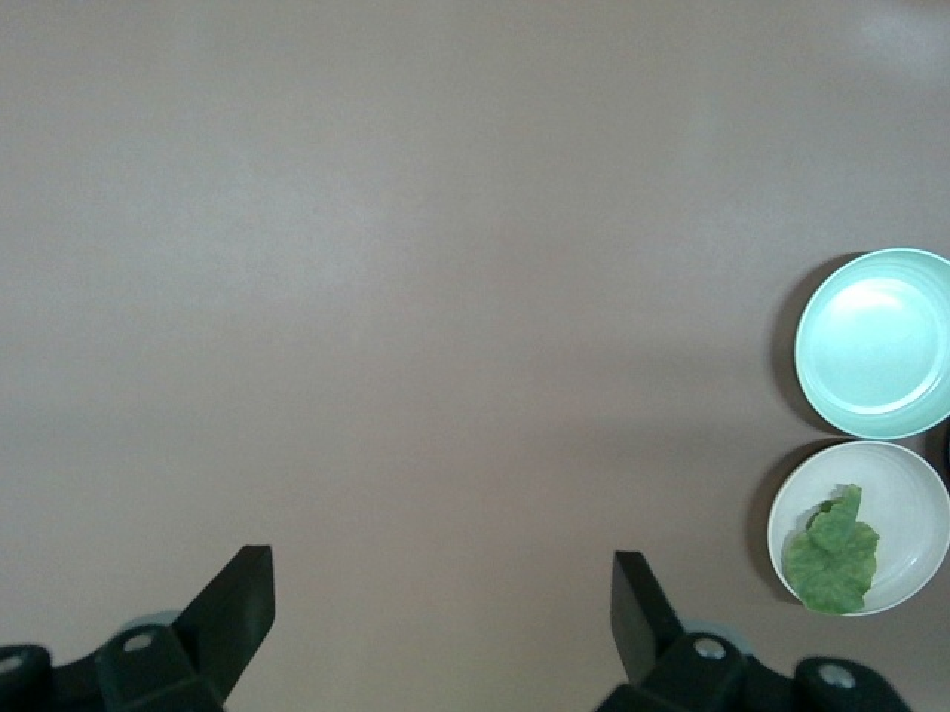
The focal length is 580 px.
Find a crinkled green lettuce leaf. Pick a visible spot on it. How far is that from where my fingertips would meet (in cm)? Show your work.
Where the fingertips would meet: at (443, 579), depth ≈ 16.4 cm
Crinkled green lettuce leaf: at (829, 567), depth ≈ 62.8 cm
Ahead = object depth − fingertip depth = 62.8 − 16.4 = 46.4 cm
Right of the fingertips ≈ 39.5 cm
Down from the fingertips ≈ 16.4 cm
Distance = √(ahead² + right² + down²) = √(46.4² + 39.5² + 16.4²) = 63.1 cm
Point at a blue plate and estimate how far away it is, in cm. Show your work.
Location: (872, 340)
Opposite edges: (872, 252), (872, 438)
Apparent size = 438 − 252 = 186 px
True size ≈ 19.4 cm
Distance = focal length × true size / apparent size = 580 × 19.4 / 186 = 60.5 cm
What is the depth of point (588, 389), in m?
0.61
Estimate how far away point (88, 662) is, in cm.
10.7
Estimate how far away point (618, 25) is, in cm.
56.9
